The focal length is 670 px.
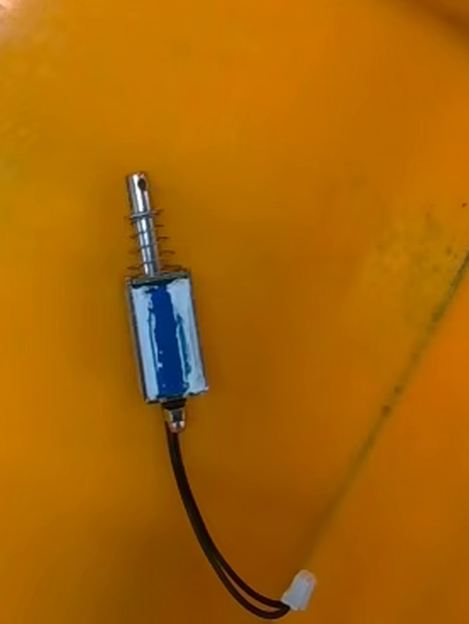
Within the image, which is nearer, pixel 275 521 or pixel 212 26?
pixel 212 26

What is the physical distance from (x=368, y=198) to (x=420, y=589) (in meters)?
0.097

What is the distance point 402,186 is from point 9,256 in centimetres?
10.2

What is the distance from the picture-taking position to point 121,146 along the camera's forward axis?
15.8 cm

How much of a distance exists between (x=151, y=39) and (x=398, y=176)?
0.235 ft

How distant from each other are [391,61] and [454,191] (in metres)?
0.038

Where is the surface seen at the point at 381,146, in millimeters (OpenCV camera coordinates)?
(37, -42, 176)

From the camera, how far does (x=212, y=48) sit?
0.522 feet

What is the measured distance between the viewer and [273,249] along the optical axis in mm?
174

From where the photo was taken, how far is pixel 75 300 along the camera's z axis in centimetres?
16.3

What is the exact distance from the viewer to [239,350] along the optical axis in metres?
0.177

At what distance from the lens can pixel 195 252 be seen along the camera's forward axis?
0.168m

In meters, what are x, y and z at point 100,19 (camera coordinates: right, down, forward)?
(-0.030, -0.067, 0.151)

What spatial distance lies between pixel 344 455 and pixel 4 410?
3.76 inches

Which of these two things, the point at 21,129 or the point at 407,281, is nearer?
the point at 21,129

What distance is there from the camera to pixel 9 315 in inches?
6.27

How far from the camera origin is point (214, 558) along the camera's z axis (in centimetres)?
18.5

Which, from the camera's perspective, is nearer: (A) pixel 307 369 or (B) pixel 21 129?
(B) pixel 21 129

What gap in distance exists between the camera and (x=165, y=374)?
0.509ft

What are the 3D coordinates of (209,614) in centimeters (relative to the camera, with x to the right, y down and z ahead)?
(-0.7, 8.9, 19.3)
